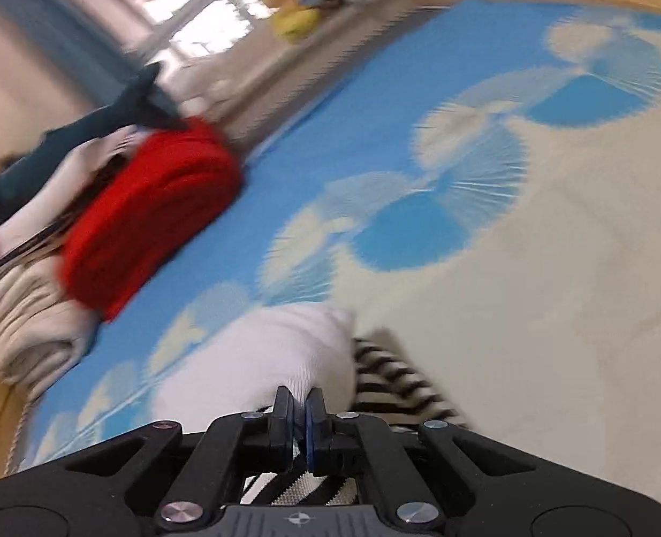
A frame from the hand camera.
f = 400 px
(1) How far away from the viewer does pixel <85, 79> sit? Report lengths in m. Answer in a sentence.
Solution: It's about 1.56 metres away.
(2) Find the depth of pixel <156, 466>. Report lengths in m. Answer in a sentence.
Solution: That's 0.07 metres.
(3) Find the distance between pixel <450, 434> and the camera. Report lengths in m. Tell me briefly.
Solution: Roughly 0.08 metres.
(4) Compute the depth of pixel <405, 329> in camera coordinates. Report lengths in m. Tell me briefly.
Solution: Around 0.37 metres.
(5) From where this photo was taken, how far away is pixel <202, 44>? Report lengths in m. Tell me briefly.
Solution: Somewhere near 1.89 metres.
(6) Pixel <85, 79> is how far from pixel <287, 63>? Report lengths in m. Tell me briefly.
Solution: ~1.13 metres
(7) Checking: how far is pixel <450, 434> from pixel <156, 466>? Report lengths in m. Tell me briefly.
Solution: About 0.07 metres, straight-line.
